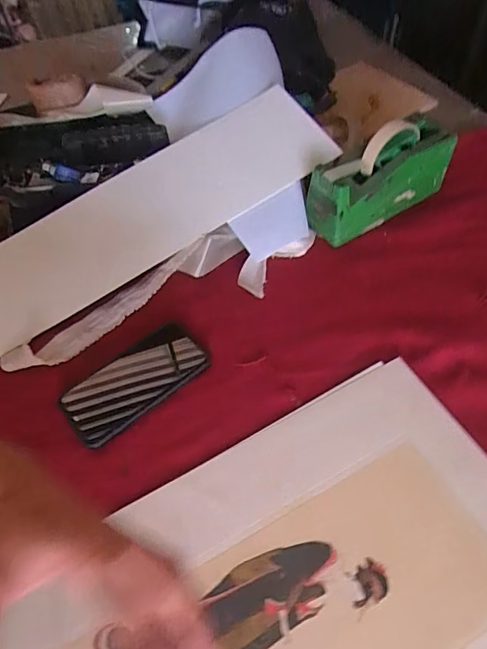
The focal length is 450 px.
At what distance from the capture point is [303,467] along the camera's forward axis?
44.0 cm

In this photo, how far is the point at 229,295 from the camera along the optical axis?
564 mm

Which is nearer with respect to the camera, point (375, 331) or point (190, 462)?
point (190, 462)

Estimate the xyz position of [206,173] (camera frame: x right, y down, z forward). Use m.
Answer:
(-0.056, -0.234, 0.690)

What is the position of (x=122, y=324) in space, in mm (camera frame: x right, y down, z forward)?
(-152, 0, 560)

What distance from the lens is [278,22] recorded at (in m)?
0.798

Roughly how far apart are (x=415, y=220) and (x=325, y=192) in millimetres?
149

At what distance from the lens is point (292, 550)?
398 mm

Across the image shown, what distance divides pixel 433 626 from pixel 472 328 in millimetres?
310

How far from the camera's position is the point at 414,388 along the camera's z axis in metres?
0.475

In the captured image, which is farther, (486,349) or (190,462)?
(486,349)

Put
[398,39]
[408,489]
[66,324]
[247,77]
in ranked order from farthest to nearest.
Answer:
1. [398,39]
2. [247,77]
3. [66,324]
4. [408,489]

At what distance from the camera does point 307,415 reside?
47.2 cm

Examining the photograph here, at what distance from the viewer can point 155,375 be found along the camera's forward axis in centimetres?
51.4

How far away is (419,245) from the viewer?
1.981 ft

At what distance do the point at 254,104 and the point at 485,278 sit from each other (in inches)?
15.87

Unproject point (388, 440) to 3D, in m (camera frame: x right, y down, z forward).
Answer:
(0.144, 0.115, 0.445)

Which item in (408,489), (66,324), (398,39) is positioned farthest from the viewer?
(398,39)

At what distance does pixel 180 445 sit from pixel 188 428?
0.019 metres

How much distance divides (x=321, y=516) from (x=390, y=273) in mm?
319

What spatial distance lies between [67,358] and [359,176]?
44.4 cm

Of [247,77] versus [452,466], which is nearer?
[452,466]

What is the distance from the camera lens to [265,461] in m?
0.446
